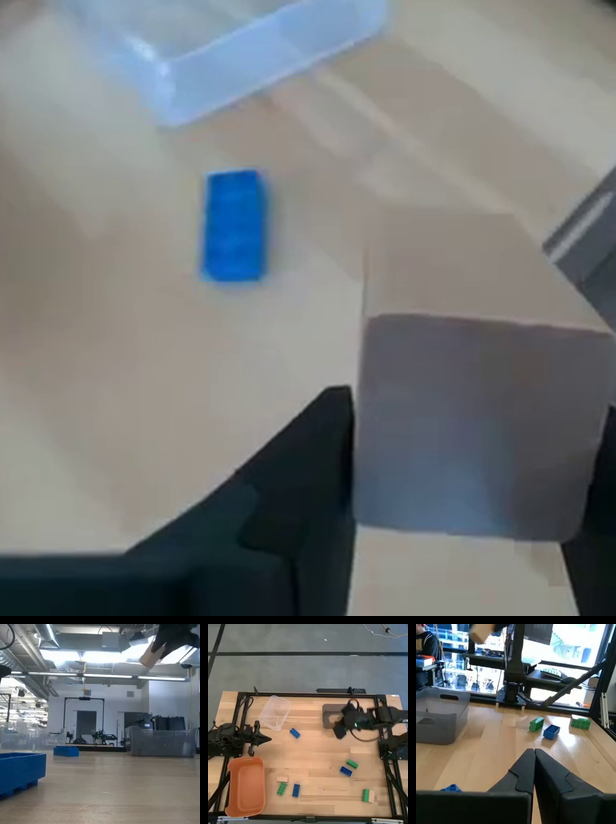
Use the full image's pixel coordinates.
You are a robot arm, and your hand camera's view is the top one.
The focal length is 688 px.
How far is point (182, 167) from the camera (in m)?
0.44
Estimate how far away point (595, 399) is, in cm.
8.1
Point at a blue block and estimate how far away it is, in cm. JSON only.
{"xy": [234, 227], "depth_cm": 39.5}
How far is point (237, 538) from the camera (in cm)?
6.5
